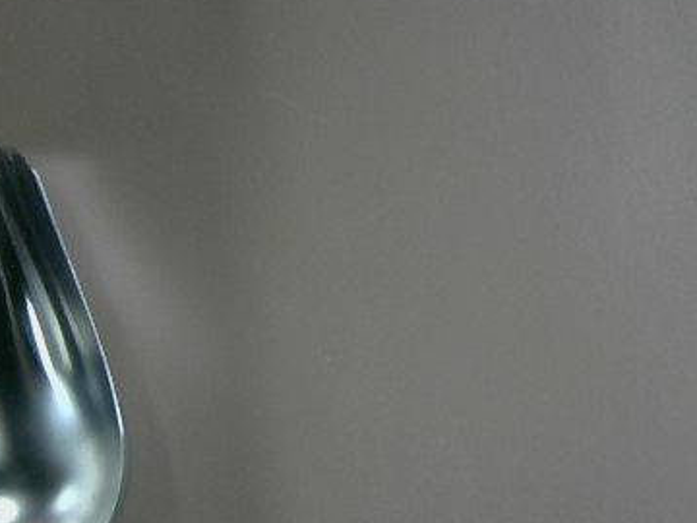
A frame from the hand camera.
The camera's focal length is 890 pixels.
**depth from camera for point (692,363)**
31.7 cm.

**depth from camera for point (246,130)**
31.3 cm.

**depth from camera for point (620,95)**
30.2 cm.

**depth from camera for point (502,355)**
32.1 cm.

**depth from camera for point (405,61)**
30.6 cm.

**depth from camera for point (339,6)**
30.4 cm.

